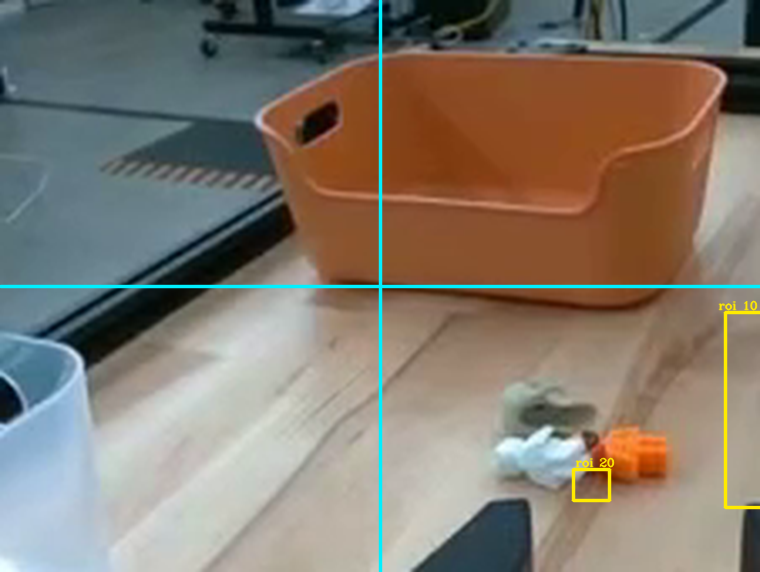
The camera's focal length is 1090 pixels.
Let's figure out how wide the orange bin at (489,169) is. Approx. 19.3 cm.
